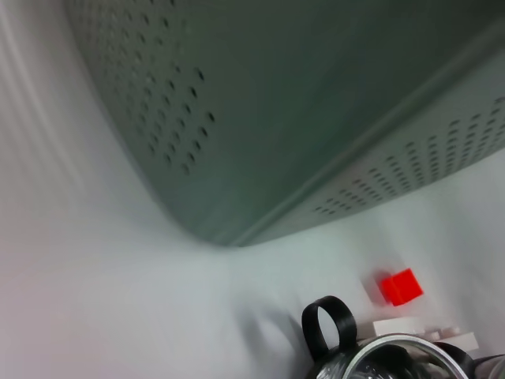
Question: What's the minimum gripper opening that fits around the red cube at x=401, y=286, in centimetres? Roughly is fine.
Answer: It's about 2 cm across.

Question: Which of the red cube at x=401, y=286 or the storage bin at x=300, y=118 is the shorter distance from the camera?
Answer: That would be the storage bin.

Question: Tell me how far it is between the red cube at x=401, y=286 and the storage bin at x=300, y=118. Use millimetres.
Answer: About 168 mm.

